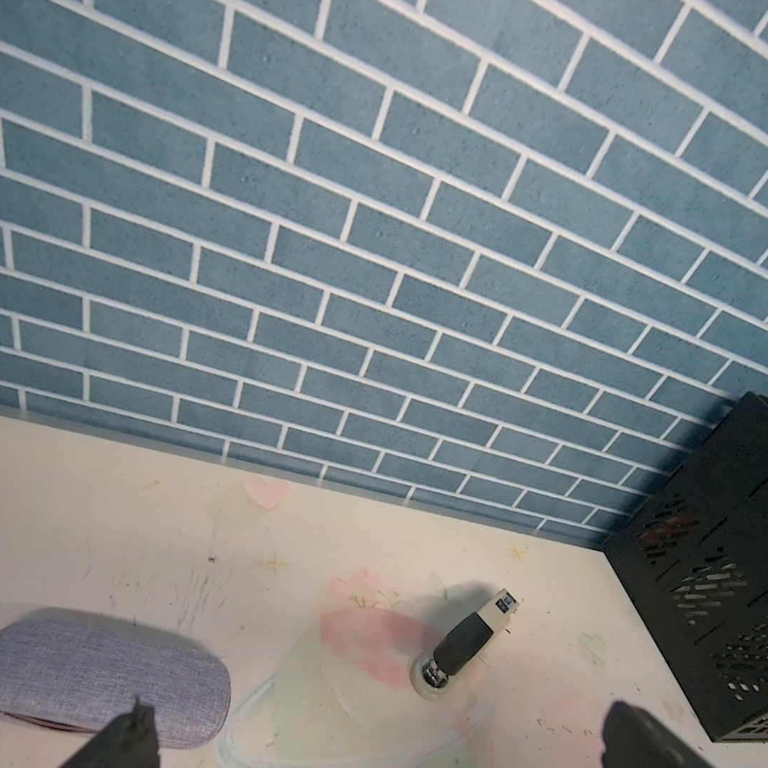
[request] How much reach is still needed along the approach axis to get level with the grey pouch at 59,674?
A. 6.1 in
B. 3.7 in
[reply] A
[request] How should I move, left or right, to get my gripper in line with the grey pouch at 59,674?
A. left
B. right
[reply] A
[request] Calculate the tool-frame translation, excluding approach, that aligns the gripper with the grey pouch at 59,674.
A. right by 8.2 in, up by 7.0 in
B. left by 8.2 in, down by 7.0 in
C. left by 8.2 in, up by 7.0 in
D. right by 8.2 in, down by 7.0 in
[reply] B
